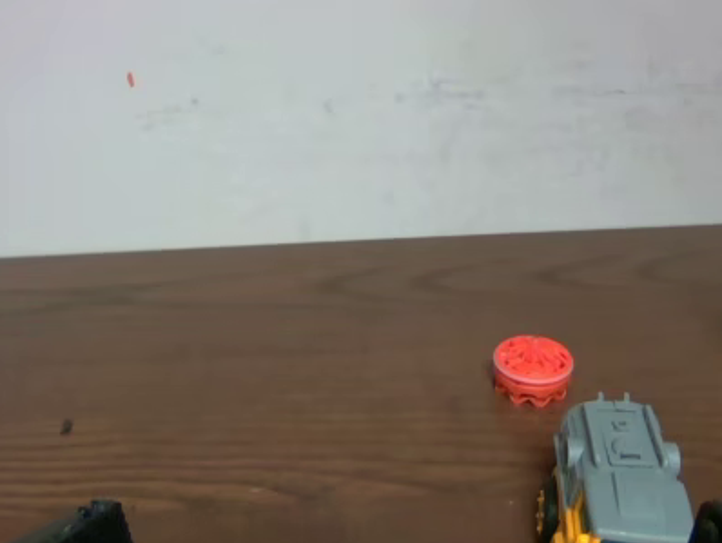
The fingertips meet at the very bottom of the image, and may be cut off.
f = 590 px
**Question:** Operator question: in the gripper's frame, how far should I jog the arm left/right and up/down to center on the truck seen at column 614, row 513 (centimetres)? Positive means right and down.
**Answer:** 8.2, 9.0

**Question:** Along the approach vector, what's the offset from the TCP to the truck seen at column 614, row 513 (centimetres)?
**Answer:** 9.8

